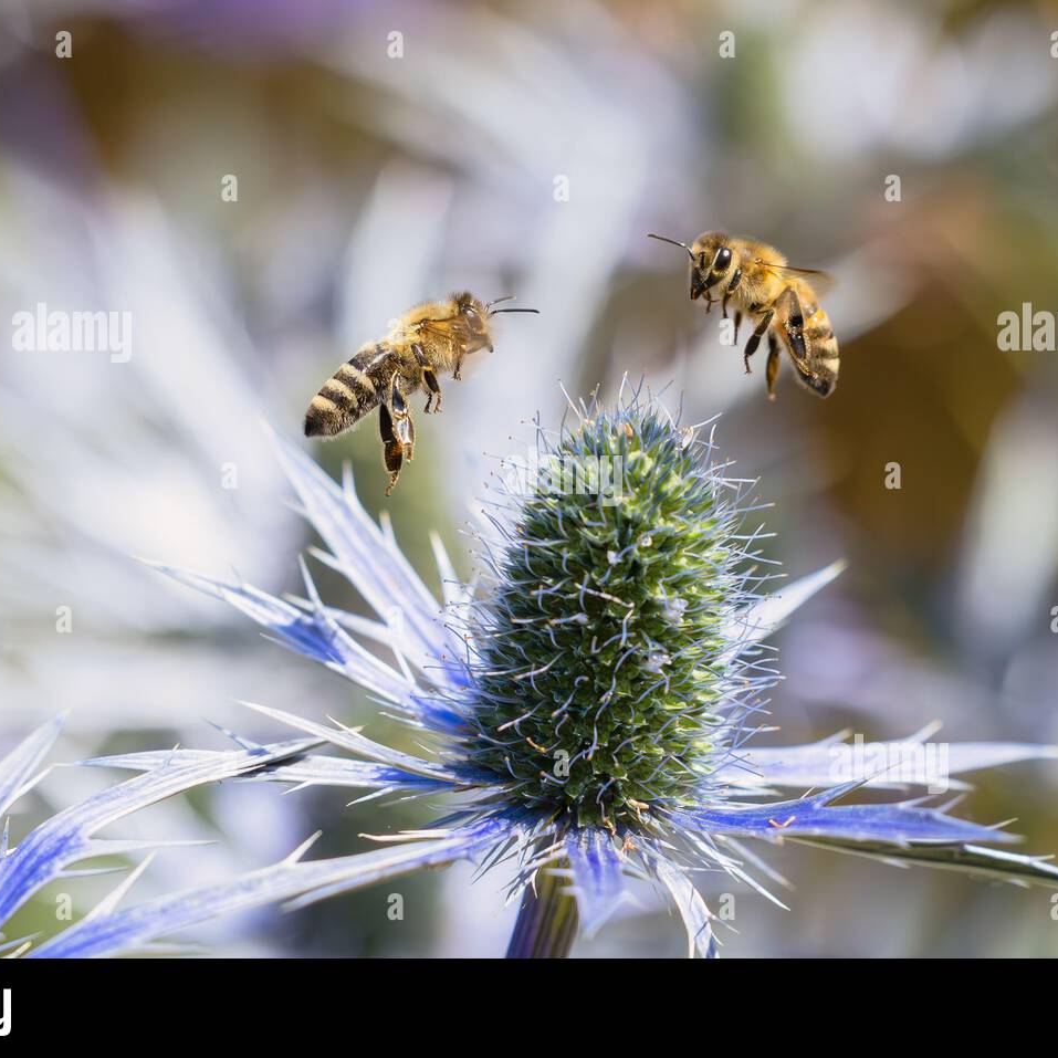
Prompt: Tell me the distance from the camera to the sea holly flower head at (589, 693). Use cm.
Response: ~8.1 cm

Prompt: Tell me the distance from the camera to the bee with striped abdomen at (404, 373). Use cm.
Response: ~9.5 cm

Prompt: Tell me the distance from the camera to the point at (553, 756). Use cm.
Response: ~8.1 cm

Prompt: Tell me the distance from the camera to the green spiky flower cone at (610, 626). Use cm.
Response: ~8.1 cm

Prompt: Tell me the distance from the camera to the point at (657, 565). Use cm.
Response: ~8.3 cm

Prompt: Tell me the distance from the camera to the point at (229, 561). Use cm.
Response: ~12.7 cm

